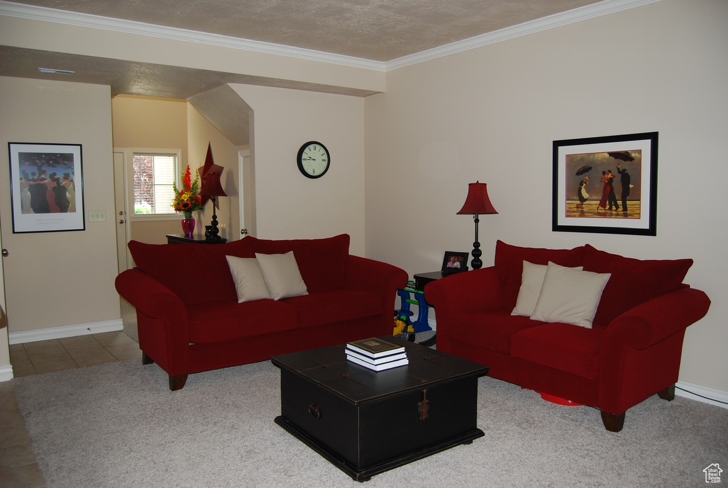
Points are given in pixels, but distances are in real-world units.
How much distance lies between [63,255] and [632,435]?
16.5 ft

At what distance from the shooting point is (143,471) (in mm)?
2746

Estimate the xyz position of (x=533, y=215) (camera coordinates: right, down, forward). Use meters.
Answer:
(1.41, -0.23, 4.64)

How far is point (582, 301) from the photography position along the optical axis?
3602 mm

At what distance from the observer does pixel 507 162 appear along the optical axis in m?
4.82

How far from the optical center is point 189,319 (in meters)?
3.88

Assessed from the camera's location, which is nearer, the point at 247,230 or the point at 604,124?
the point at 604,124

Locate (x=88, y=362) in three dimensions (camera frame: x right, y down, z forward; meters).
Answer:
(-2.25, 0.97, 4.57)

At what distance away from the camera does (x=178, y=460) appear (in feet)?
9.39

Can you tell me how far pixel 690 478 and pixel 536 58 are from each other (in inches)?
127

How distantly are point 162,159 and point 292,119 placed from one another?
3422mm

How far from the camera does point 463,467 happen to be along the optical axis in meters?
2.78

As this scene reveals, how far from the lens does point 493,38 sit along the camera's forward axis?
4.80 meters

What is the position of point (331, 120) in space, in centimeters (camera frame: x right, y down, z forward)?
(-35, -133, 604)

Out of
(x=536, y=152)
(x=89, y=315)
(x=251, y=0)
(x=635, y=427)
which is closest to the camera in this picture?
(x=635, y=427)

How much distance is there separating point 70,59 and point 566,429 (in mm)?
4442

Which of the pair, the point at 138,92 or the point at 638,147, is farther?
the point at 138,92

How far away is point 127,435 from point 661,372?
3169 millimetres

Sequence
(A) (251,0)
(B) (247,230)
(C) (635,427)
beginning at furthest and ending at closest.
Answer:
1. (B) (247,230)
2. (A) (251,0)
3. (C) (635,427)

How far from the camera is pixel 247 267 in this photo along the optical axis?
450 centimetres

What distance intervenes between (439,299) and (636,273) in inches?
51.4

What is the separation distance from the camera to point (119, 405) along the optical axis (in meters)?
3.60

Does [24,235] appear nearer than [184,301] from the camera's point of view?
No
